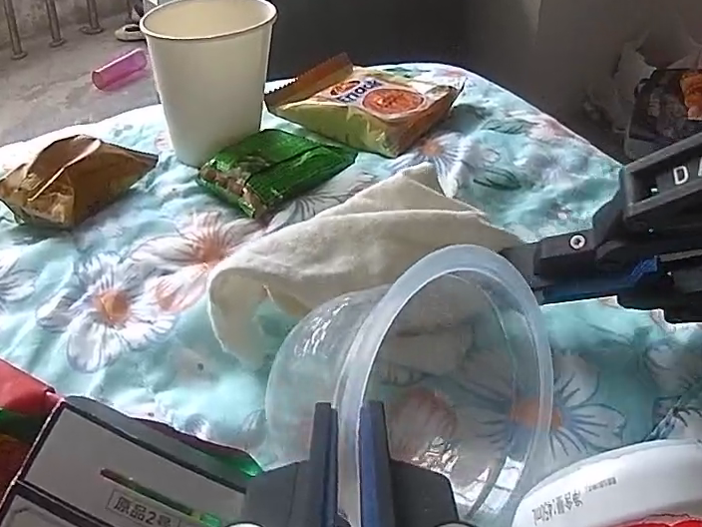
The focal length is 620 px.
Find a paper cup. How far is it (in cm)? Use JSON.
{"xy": [205, 44], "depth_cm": 28.3}
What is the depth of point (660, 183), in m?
0.163
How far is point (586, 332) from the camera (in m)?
0.236
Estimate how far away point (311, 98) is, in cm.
37.3
